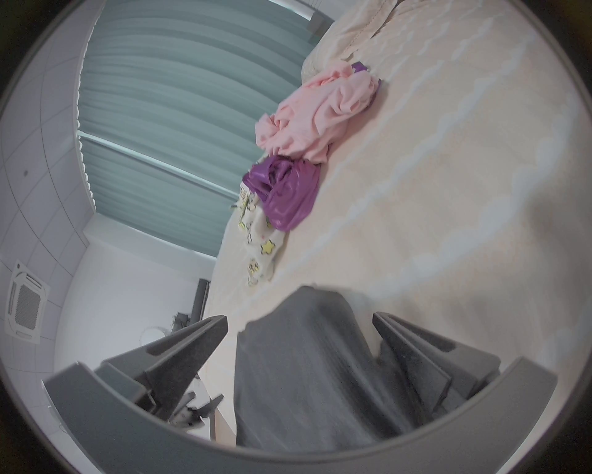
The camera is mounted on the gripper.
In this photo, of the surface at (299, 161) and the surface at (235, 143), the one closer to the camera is the surface at (299, 161).
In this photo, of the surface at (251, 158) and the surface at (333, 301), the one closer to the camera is the surface at (333, 301).
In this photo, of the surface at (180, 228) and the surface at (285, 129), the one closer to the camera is the surface at (285, 129).
